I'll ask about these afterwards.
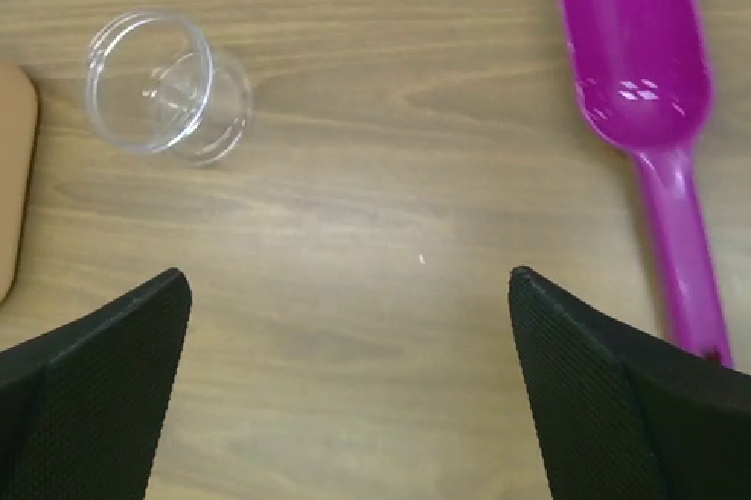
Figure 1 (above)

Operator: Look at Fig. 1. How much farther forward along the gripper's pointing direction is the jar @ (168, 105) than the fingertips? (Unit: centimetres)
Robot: 22.8 cm.
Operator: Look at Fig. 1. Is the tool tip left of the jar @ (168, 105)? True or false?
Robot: False.
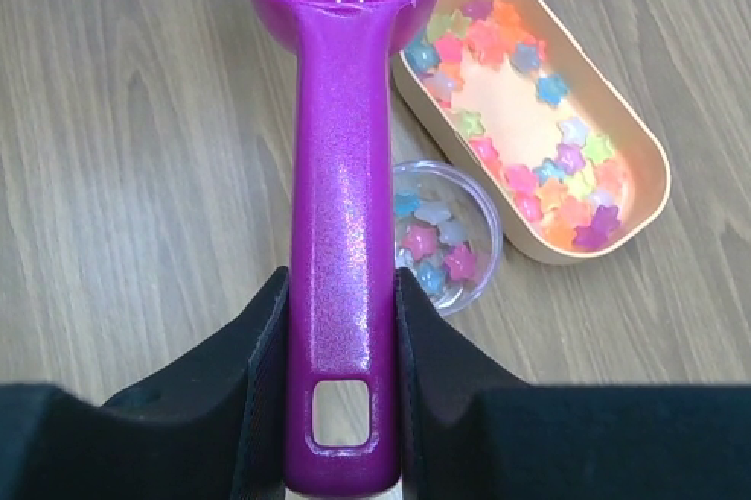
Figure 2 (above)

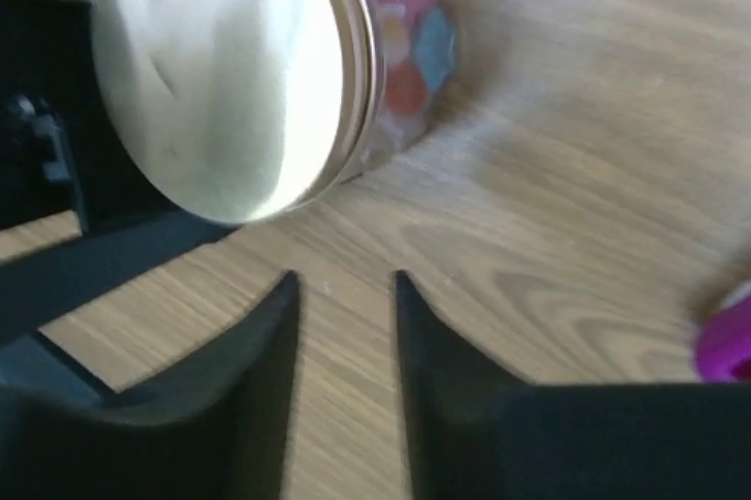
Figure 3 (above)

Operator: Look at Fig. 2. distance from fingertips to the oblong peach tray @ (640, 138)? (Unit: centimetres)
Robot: 28.3 cm.
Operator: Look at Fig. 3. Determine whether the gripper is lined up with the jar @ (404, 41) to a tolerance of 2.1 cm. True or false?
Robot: False.
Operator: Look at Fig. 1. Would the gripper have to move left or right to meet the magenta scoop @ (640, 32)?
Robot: Right.
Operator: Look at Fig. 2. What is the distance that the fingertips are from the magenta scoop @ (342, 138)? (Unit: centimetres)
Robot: 3.6 cm.
